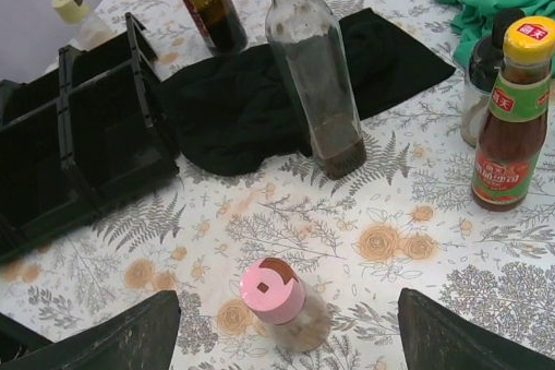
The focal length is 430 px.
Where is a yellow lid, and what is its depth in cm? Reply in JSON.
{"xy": [532, 37], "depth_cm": 27.4}
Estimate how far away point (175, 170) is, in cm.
54.8
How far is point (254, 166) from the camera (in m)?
0.53
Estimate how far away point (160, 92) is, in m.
0.58
